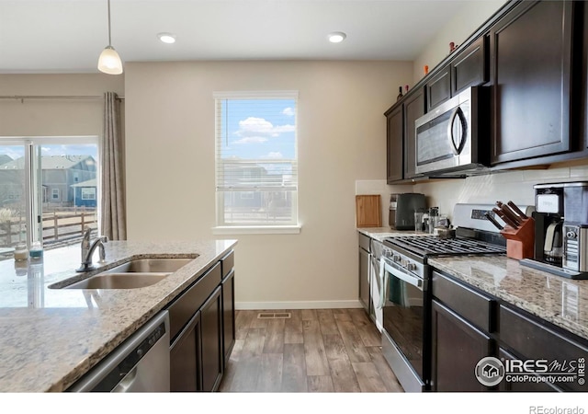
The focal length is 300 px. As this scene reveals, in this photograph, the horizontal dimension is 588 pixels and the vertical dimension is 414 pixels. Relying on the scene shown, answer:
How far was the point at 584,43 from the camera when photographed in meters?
1.13

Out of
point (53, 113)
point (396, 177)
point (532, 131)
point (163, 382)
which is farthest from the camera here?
point (53, 113)

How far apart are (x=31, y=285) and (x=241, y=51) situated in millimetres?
2843

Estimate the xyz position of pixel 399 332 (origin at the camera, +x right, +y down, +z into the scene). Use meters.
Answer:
(0.69, 0.83, 1.96)

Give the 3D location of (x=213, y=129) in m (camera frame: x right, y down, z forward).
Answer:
(-0.93, -0.89, 3.43)

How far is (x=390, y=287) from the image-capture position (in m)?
2.11

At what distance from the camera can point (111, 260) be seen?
172 centimetres

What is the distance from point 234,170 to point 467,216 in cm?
240

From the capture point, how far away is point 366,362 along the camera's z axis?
2.26m

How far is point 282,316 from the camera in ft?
10.6

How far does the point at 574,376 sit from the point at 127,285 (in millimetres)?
1913

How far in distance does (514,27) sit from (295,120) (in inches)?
88.4

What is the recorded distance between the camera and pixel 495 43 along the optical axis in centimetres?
161

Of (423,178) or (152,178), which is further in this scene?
(152,178)

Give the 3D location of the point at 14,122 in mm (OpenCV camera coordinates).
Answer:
(-3519, -1058, 3746)

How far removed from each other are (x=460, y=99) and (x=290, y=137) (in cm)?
197

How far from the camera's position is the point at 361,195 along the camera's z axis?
3430 millimetres

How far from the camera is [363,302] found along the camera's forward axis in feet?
10.7

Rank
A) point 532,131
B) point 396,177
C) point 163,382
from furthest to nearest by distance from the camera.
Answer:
1. point 396,177
2. point 532,131
3. point 163,382

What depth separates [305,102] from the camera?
11.2ft

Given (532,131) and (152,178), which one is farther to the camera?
(152,178)

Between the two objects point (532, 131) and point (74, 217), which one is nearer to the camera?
point (532, 131)

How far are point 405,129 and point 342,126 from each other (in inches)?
30.5
